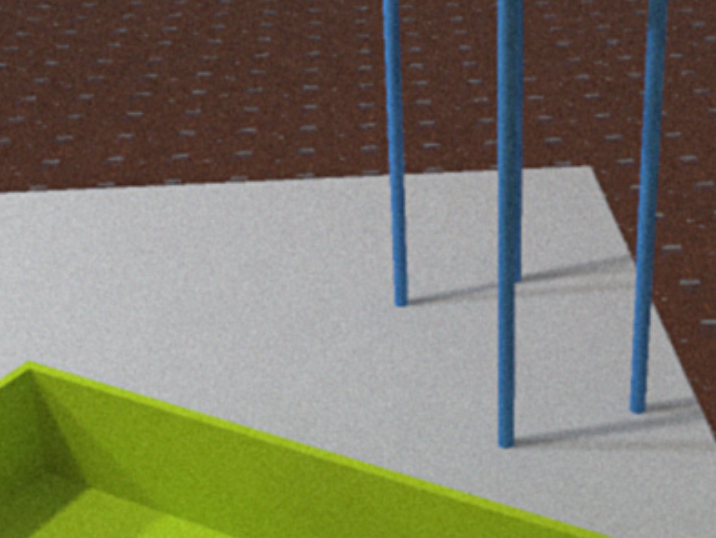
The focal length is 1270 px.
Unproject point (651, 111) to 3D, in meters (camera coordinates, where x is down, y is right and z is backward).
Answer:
(-0.090, 0.168, -0.717)

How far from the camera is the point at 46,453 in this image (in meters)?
0.781

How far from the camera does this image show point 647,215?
74.7 cm

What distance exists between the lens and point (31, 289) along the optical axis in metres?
1.005

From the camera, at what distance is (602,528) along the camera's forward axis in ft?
2.360

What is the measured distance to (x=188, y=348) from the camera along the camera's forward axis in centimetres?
91.6

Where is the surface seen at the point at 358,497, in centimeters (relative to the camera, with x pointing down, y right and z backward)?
(11.5, 0.1, -66.1)

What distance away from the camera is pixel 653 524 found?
28.31 inches

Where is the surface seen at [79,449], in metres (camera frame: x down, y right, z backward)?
(0.103, -0.159, -0.764)

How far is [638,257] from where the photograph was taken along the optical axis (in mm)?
763

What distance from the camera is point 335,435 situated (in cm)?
81.3

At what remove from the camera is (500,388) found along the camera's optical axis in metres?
0.771
